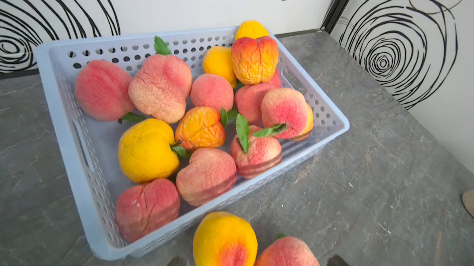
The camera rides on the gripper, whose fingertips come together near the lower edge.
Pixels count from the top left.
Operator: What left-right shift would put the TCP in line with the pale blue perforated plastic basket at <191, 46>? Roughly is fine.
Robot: That's 11 cm to the left.
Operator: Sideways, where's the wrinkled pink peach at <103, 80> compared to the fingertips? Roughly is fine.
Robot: 19 cm to the left or so.
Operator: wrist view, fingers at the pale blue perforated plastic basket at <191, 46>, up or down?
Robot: Shift up, then it points at the pale blue perforated plastic basket at <191, 46>.
